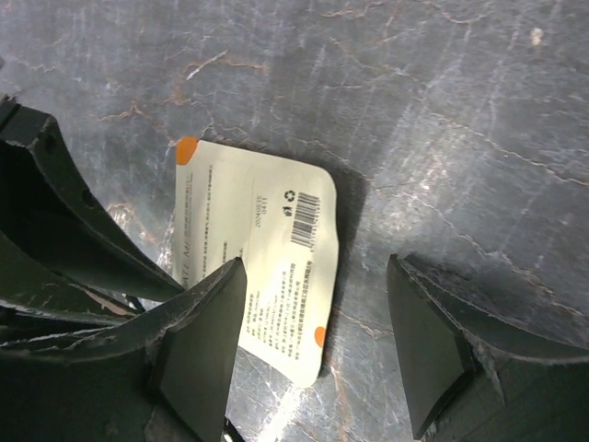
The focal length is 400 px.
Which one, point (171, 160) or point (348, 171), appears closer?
point (348, 171)

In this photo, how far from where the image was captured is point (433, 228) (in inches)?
5.54

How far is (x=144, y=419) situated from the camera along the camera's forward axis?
0.07 m

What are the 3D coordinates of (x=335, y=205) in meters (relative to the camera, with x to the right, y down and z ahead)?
(0.017, -0.006, 0.165)

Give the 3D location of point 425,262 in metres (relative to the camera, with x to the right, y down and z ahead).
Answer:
(0.048, 0.015, 0.144)

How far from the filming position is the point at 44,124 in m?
0.16

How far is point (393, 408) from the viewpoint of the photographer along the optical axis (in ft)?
0.51

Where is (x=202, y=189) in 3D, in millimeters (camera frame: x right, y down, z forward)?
(-49, -17, 217)

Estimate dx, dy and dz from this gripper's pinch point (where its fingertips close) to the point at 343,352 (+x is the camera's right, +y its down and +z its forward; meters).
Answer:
(0.013, 0.039, 0.021)

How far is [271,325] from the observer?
192mm

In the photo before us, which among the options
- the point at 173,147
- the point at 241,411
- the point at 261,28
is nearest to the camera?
the point at 261,28

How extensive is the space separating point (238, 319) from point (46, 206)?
10.0 centimetres

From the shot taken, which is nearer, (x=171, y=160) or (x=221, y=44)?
(x=221, y=44)

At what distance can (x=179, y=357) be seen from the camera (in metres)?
0.08

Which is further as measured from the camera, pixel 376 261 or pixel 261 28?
pixel 261 28

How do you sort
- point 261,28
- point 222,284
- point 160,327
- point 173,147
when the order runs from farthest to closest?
point 173,147 → point 261,28 → point 222,284 → point 160,327

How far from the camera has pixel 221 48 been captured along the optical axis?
20.4 cm

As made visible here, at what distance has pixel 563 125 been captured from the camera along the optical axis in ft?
0.37

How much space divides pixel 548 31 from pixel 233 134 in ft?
0.46

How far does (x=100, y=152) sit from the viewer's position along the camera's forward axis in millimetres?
290

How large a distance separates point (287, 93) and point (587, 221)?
12.6cm

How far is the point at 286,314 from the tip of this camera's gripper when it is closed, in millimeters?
46

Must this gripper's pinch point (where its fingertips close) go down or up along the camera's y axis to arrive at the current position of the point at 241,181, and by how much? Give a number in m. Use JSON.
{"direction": "up", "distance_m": 0.036}

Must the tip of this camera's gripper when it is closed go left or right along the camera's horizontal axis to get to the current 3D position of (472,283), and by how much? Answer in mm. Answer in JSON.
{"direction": "right", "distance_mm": 53}

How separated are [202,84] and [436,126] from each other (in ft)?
0.43

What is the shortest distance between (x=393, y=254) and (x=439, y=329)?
0.226ft

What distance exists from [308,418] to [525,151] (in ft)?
0.48
